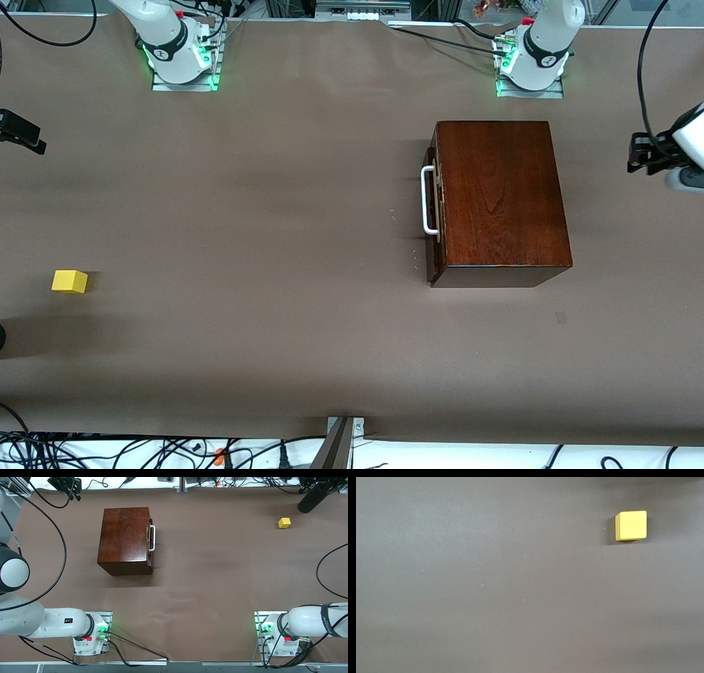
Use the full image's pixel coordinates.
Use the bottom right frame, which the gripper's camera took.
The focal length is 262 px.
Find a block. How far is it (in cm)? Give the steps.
Pixel: (631, 525)
Opposite edges: (615, 526), (646, 526)
Apparent span = 646 − 615 = 31 px
Real span ≈ 5.9 cm
Depth = focal length × real span / apparent span = 262 × 5.9 / 31 = 49.9 cm
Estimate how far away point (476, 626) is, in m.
0.581
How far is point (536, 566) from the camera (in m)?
0.552
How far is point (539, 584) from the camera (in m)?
0.560
